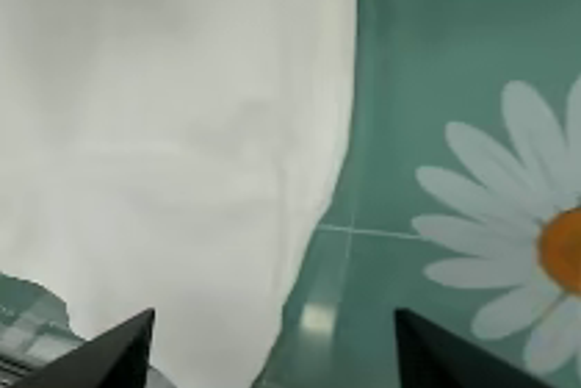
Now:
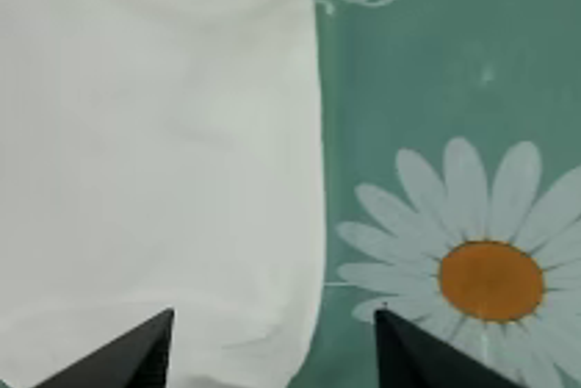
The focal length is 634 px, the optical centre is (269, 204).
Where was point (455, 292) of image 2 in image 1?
[557, 264]
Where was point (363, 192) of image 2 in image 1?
[455, 133]
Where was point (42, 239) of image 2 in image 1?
[86, 151]
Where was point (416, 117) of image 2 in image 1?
[538, 41]
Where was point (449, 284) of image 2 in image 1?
[551, 253]
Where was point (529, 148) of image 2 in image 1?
out of view
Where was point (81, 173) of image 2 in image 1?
[125, 81]
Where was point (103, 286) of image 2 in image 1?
[149, 208]
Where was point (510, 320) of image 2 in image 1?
out of view
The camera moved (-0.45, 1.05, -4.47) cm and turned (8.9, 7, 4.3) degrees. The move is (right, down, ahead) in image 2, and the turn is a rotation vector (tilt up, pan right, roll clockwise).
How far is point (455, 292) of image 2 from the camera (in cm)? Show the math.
Same point in image 1: (557, 264)
Lens distortion: small
Without the rotation = (557, 264) rotated by (-8.9, -7, -4.3) degrees = (481, 342)
Parallax in y = 342 - 292 = 50 px
Pixels from centre = 342 - 204 = 138 px
Depth = (focal length · move down - pixels from centre · move ahead) / parallax = (634 · 1.05 - 138 · (-4.47)) / 50 = (665.7 - (-616.86)) / 50 = 1282.56 / 50 = 25.7 cm
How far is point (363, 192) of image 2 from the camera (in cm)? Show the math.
Same point in image 1: (455, 133)
Lens distortion: small
Without the rotation = (455, 133) rotated by (-8.9, -7, -4.3) degrees = (370, 222)
Parallax in y = 222 - 192 = 30 px
Pixels from centre = 222 - 204 = 18 px
Depth = (focal length · move down - pixels from centre · move ahead) / parallax = (634 · 1.05 - 18 · (-4.47)) / 30 = (665.7 - (-80.46)) / 30 = 746.16 / 30 = 24.9 cm
